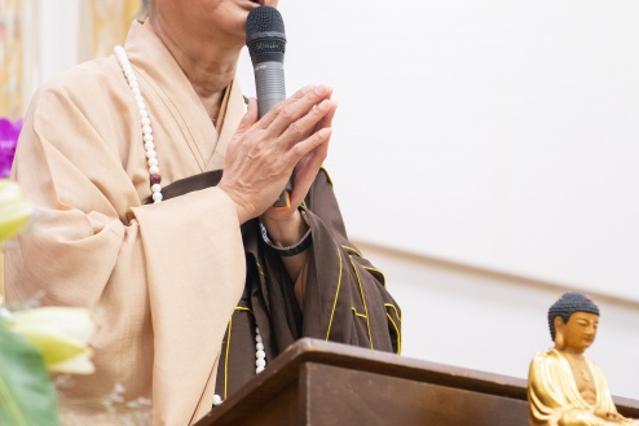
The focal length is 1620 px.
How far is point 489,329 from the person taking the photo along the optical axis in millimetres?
5443

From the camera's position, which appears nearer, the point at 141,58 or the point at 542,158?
the point at 141,58

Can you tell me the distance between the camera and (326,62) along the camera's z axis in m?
5.14

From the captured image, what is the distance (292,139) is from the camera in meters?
2.48

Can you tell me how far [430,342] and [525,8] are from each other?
1328 mm

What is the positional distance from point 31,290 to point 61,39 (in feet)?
7.69

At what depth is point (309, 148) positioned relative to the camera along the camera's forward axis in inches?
97.4

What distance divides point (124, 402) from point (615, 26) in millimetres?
4015

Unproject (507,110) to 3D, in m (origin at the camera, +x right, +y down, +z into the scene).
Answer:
(0.66, -0.36, 5.65)

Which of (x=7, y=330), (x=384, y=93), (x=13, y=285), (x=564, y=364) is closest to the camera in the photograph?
(x=7, y=330)

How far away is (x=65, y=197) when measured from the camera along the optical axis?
2483 millimetres

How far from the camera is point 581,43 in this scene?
19.4ft

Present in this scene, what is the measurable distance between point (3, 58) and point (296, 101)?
1.92m

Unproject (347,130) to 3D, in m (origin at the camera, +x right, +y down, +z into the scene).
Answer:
(0.09, -0.26, 5.15)

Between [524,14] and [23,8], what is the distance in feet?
6.92

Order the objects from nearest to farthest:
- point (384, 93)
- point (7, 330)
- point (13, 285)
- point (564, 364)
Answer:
point (7, 330), point (564, 364), point (13, 285), point (384, 93)

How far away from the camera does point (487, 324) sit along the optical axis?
544 centimetres

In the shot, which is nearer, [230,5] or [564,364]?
[564,364]

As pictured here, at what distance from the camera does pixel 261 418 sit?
5.89 ft

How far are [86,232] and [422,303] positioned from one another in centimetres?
294

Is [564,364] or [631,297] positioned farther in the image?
[631,297]

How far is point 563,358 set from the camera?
5.75 ft

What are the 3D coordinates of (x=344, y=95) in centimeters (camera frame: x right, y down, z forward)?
(8, -38, 517)
